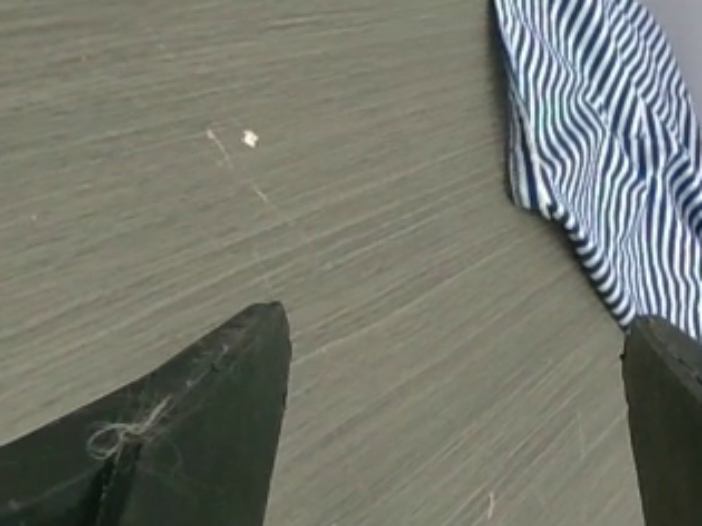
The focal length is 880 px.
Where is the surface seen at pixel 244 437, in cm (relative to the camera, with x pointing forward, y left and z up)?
(12.5, 1.4, -2.4)

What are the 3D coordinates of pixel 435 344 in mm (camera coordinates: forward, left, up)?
(423, -42, -39)

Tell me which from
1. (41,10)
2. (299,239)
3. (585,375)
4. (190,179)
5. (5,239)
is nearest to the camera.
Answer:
(5,239)

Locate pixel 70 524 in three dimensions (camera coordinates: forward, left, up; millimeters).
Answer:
(73, 22, -21)

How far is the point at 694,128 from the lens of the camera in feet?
2.11

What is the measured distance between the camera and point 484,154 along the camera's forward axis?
0.48 m

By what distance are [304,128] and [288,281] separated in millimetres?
72

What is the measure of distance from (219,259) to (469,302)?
150 mm

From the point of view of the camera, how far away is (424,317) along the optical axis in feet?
1.38

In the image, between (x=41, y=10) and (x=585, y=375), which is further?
(x=585, y=375)

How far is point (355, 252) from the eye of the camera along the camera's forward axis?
1.307 feet

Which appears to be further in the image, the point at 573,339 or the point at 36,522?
the point at 573,339

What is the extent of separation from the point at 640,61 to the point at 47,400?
1.570 ft

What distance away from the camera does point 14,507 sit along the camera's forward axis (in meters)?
0.07

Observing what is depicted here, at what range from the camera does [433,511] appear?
1.308ft

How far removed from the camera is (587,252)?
1.691ft

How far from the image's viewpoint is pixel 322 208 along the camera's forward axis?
390 millimetres

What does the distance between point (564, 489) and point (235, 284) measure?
0.23 meters

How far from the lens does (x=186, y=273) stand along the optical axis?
0.34 meters

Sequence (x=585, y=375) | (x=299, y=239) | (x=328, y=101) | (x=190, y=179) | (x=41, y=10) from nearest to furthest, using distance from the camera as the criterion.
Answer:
(x=41, y=10)
(x=190, y=179)
(x=299, y=239)
(x=328, y=101)
(x=585, y=375)

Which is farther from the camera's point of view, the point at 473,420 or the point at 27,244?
the point at 473,420

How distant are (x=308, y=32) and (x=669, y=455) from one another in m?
0.33
